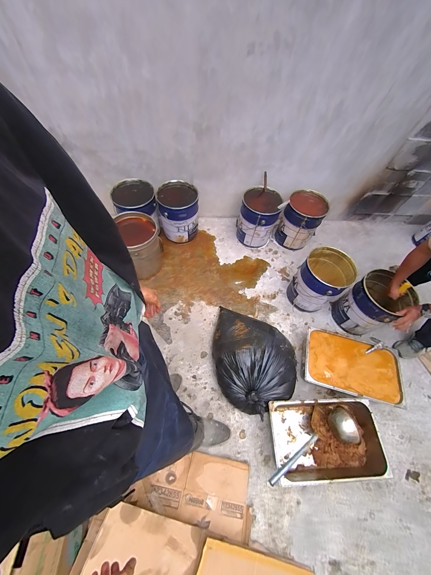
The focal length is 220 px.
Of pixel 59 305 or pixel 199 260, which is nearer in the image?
pixel 59 305

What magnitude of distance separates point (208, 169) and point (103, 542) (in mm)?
1807

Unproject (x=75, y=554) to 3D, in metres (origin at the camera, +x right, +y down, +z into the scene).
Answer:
(-0.492, 0.938, 0.761)

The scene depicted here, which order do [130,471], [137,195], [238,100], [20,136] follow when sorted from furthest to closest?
[137,195] > [238,100] > [130,471] > [20,136]

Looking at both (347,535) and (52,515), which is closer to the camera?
(52,515)

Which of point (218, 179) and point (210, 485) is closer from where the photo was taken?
point (210, 485)

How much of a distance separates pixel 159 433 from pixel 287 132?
1483mm

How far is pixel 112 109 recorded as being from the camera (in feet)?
3.664

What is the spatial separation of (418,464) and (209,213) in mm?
1893

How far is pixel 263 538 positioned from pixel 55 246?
1312mm

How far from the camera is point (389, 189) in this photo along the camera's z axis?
1.498 meters

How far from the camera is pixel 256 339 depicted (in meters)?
1.153

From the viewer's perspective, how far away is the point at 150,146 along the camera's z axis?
1.276 metres

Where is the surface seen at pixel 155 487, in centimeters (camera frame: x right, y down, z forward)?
(-25.9, 85.9, 92.9)

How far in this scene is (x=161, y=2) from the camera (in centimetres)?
86.1

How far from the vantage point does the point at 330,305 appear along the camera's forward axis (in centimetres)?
141.2

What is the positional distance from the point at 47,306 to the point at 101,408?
156 mm

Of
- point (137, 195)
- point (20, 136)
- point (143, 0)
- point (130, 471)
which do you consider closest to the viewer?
point (20, 136)

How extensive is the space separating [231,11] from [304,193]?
37.21 inches

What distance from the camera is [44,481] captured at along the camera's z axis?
212 millimetres

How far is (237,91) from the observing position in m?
1.073

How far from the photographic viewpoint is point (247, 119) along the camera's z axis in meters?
1.174

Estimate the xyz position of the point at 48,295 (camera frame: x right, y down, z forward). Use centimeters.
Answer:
(-14.7, 0.7, 19.0)
